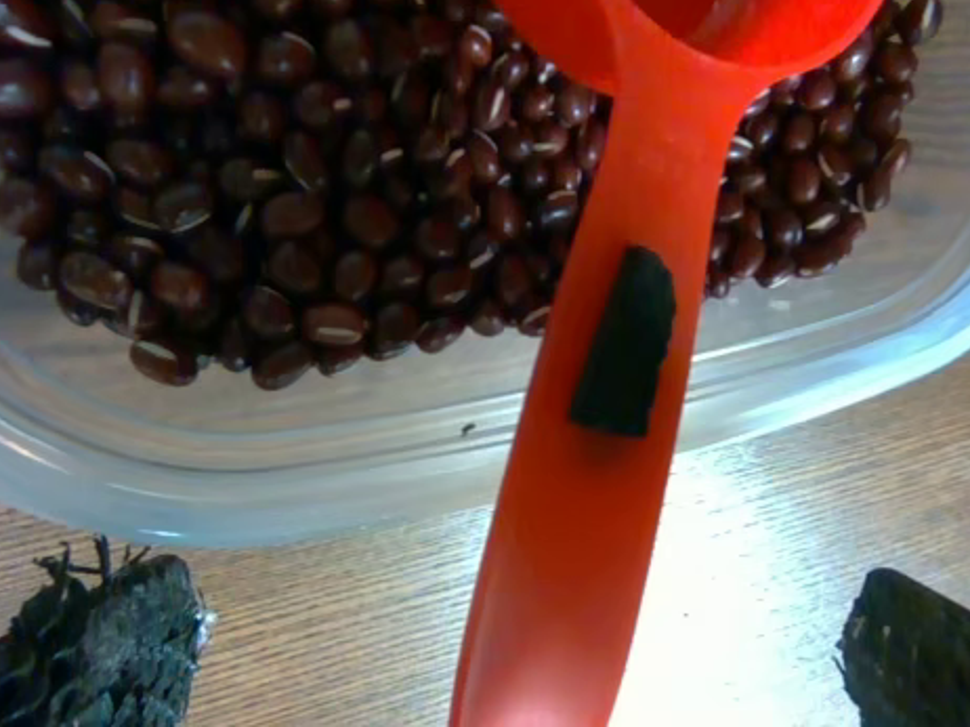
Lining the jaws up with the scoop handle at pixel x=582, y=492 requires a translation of 0.5 centimeters right and 2.9 centimeters up.
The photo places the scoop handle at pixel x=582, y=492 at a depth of 6.9 centimeters.
